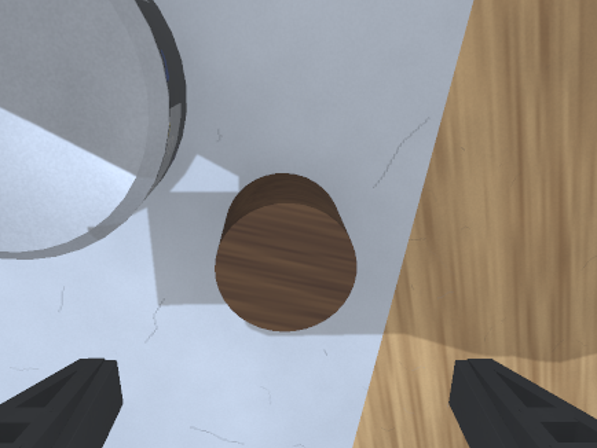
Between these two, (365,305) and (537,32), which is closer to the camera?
(537,32)

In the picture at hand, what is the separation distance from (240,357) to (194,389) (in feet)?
0.076

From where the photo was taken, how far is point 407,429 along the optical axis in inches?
7.62

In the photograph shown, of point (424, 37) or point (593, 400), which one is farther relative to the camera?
point (593, 400)

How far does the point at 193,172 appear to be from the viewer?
15.1 centimetres

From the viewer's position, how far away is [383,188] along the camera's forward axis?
0.513 ft

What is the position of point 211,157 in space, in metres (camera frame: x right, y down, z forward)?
(-0.028, -0.021, 0.149)

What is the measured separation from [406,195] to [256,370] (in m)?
0.087

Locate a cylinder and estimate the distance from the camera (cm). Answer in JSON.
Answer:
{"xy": [285, 254], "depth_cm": 12.7}

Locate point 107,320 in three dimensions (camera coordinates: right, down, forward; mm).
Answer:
(-70, 35, 167)

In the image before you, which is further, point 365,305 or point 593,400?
point 593,400

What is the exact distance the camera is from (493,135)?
153 mm

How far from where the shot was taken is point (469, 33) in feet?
0.465

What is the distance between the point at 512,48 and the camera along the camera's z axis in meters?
0.144

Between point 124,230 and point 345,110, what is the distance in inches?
3.28

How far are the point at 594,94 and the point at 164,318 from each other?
0.163 m

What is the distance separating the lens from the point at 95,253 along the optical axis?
0.158 metres

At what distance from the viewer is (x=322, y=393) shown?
18.4cm

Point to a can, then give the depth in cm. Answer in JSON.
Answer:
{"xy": [50, 107], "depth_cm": 10.8}
